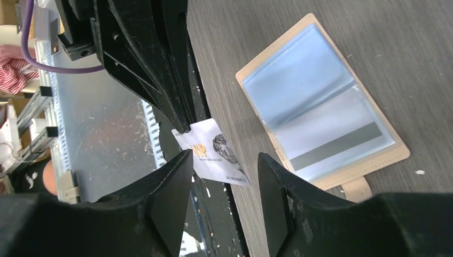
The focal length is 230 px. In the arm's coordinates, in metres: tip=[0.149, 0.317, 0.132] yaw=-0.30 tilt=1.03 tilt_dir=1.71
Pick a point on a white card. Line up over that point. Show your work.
White card: pixel (217, 167)
Spot straight below the gripper: (233, 153)
Error right in the picture ~ -0.025 m
Error up in the picture ~ -0.014 m
Picture right, in the arm's axes = (cos(yaw), sin(yaw)) = (cos(-0.30), sin(-0.30)) = (0.955, -0.296)
Picture up, in the arm's axes = (-sin(yaw), cos(yaw)) = (0.296, 0.955)
Move = error right * picture right + error up * picture up = -0.025 * (0.955, -0.296) + (-0.014) * (0.296, 0.955) = (-0.028, -0.006) m
Target = tip + move = (0.149, 0.317) + (-0.028, -0.006) = (0.121, 0.311) m
Distance to move = sqrt((-0.028)**2 + (-0.006)**2) = 0.029 m
Lined up already (within 0.02 m)? 0.029 >= 0.02, so no
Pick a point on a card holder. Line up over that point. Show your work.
Card holder: pixel (335, 139)
Spot straight below the gripper: (233, 153)
Error right in the picture ~ 0.047 m
Error up in the picture ~ 0.008 m
Picture right, in the arm's axes = (cos(yaw), sin(yaw)) = (cos(-0.30), sin(-0.30)) = (0.955, -0.296)
Picture up, in the arm's axes = (-sin(yaw), cos(yaw)) = (0.296, 0.955)
Move = error right * picture right + error up * picture up = 0.047 * (0.955, -0.296) + 0.008 * (0.296, 0.955) = (0.047, -0.006) m
Target = tip + move = (0.149, 0.317) + (0.047, -0.006) = (0.196, 0.311) m
Distance to move = sqrt(0.047**2 + (-0.006)**2) = 0.047 m
Lined up already (within 0.02 m)? 0.047 >= 0.02, so no
